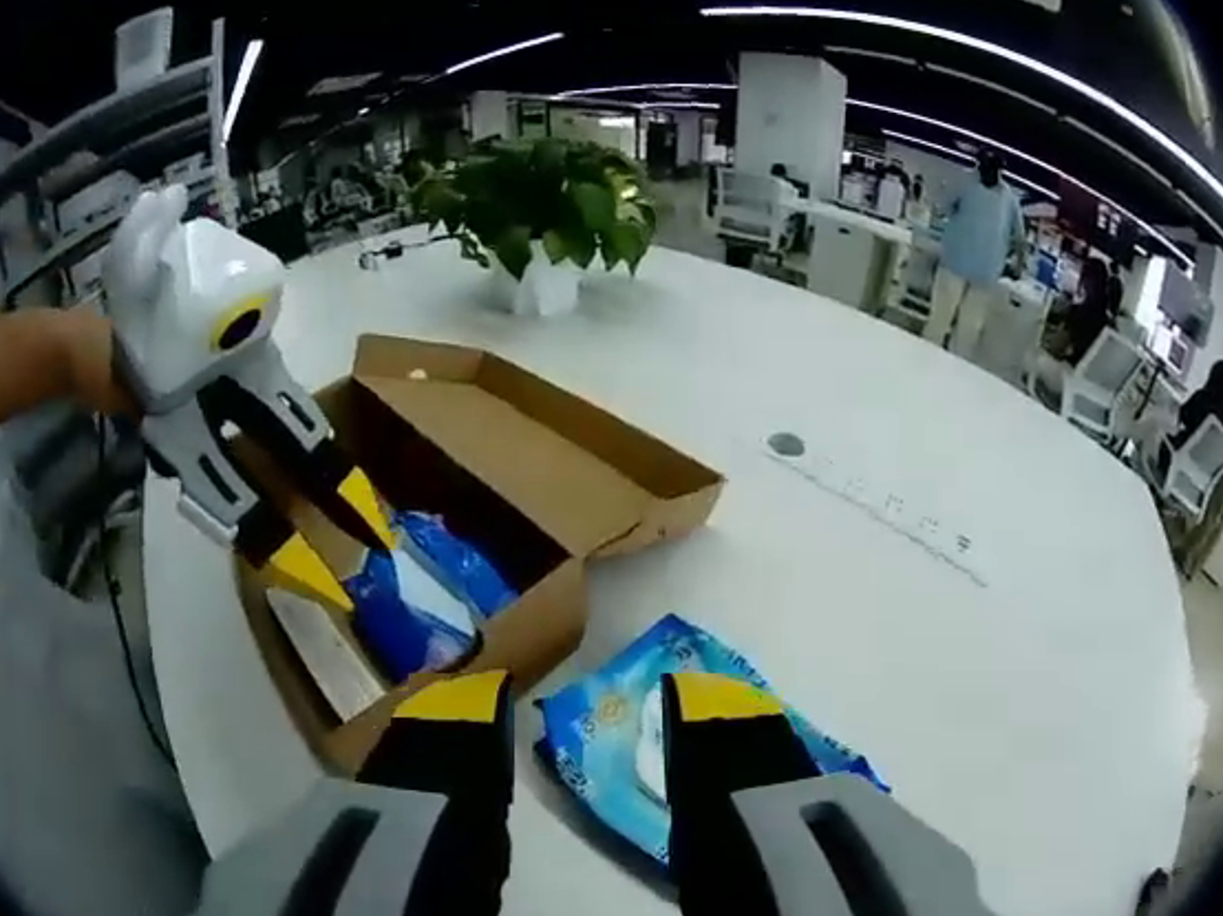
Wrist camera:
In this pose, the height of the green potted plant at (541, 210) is 25.6 cm.
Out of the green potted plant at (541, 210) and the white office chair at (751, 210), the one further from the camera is the white office chair.
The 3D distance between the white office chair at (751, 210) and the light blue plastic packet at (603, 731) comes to 326.9 cm.
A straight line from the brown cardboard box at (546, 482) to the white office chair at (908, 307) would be 291.8 cm long.
